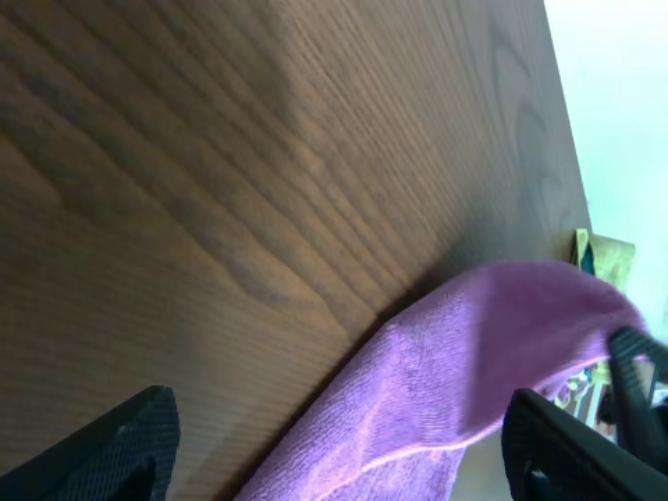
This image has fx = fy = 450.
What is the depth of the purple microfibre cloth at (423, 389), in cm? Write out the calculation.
Physical size: about 8.8 cm
Opposite edges: (375, 334), (470, 443)
Size in pixels = sqrt((470 - 375)^2 + (443 - 334)^2) = 145 px
Distance from the camera = focal length * physical size / size in pixels = 450 * 8.8 / 145 = 27.3 cm
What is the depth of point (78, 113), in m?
0.125
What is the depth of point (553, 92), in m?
0.470
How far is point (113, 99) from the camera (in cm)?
13.2
